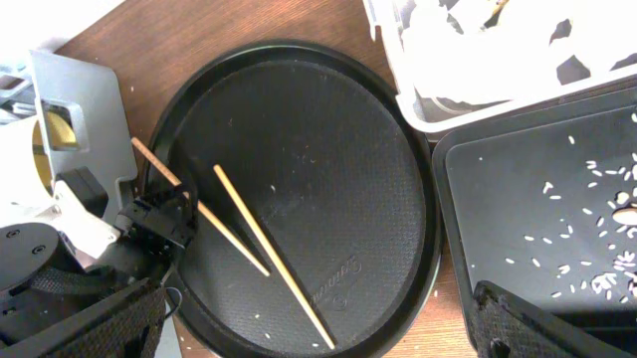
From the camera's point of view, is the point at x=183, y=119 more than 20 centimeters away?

Yep

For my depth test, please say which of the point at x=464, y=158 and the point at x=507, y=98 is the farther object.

The point at x=464, y=158, it's more distant.

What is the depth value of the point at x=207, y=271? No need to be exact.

40 centimeters, roughly.

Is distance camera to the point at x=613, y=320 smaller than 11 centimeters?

Nope

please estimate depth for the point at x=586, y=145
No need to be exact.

It's roughly 25 centimeters from the lens.

